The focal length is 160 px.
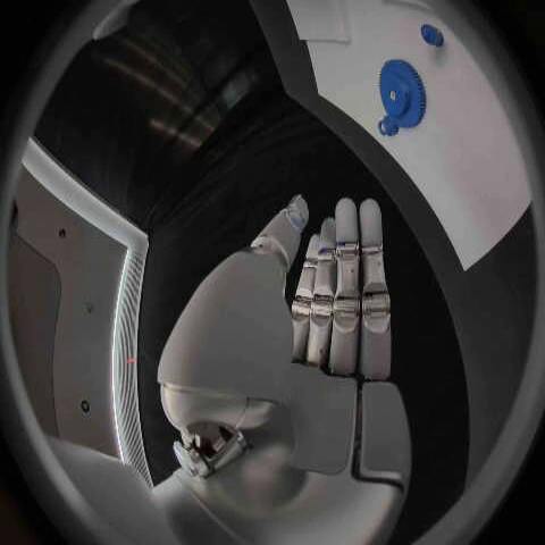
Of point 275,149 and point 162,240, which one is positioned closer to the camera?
point 275,149

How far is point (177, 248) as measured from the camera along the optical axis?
1.078 metres

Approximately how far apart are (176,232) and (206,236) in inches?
16.81

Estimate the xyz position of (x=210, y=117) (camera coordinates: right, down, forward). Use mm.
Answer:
(-474, -926, 867)

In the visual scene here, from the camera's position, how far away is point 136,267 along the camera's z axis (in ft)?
3.879

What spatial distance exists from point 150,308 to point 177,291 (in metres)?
0.425

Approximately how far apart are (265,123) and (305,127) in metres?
0.387

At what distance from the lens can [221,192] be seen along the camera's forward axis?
1.016 meters

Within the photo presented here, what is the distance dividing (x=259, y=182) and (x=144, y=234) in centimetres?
143.4

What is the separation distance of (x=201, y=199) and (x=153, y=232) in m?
0.803

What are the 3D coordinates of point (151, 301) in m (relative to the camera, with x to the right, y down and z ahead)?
(-1.064, 0.202, 1.075)

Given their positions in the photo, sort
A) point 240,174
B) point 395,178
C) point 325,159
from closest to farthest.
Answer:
1. point 395,178
2. point 325,159
3. point 240,174

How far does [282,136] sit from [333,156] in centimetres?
42.6

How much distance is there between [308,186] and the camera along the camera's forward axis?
750 mm

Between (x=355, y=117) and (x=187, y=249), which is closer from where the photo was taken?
(x=355, y=117)

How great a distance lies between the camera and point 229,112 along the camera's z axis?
0.894 meters

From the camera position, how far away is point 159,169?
992 mm

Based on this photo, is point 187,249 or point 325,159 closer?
point 325,159

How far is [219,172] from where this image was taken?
1100 millimetres

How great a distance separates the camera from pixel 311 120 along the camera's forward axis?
0.873 m

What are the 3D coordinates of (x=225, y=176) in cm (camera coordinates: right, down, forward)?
(-37.2, -58.5, 105.1)

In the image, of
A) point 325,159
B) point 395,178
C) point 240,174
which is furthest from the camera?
point 240,174

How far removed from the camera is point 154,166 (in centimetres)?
95.1
